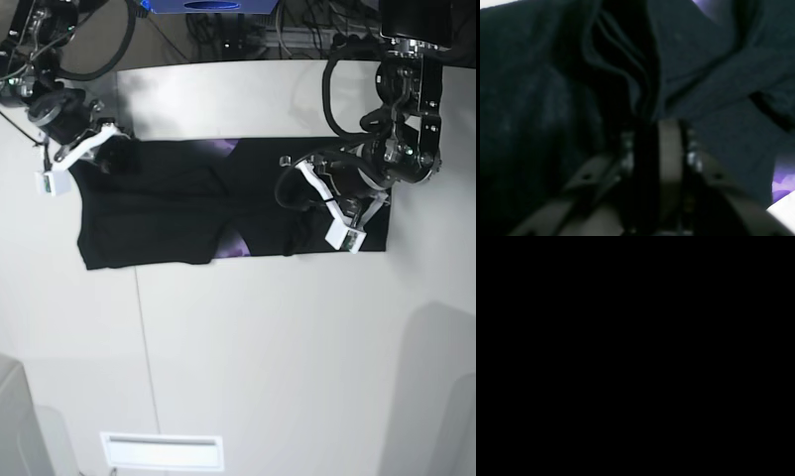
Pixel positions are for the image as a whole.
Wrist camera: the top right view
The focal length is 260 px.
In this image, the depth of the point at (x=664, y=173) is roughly 4 inches.
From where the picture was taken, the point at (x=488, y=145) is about 5 inches away.
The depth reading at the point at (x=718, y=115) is 7 inches.
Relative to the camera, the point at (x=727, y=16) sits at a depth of 7 inches.
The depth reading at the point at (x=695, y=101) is 6 inches.
